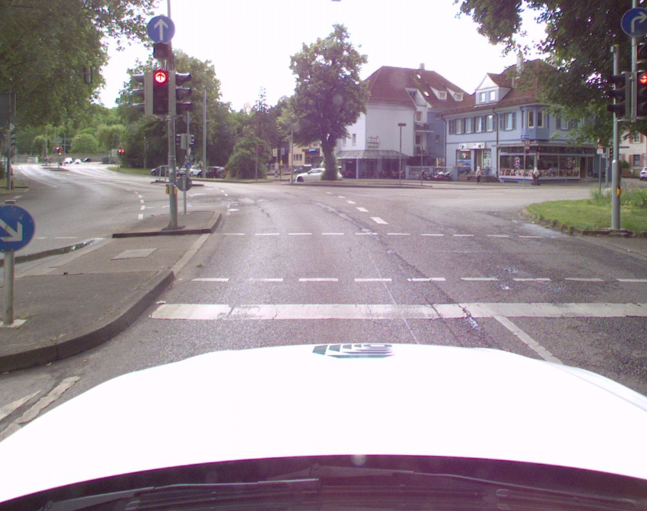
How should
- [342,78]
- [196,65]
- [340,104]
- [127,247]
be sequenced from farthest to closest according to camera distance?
[196,65] > [340,104] > [342,78] > [127,247]

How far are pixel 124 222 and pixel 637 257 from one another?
38.2 feet

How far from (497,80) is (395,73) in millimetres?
17354

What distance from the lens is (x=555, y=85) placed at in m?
14.3

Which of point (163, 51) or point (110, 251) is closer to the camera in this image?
point (110, 251)

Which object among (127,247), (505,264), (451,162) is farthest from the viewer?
(451,162)

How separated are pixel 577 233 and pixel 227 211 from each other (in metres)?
9.98

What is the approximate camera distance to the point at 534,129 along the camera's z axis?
40982mm

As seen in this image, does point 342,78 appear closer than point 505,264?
No

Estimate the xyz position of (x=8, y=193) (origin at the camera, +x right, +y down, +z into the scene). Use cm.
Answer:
(-1572, -319, 2511)

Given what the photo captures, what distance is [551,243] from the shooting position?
9388 millimetres

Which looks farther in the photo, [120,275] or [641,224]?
[641,224]

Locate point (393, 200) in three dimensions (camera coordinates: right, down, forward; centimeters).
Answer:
(293, -227, 1995)

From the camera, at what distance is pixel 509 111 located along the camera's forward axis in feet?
143

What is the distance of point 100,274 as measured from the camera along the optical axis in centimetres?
635

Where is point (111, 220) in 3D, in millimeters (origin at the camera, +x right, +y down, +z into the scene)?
(-5815, -1014, 13847)

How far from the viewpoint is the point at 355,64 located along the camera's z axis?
3281 centimetres

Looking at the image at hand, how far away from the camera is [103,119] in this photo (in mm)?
52878

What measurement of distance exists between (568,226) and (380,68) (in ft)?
179

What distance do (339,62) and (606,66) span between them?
24714mm

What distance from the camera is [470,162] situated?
49.6 m

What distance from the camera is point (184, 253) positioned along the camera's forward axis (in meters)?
8.08

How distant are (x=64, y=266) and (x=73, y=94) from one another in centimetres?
3187
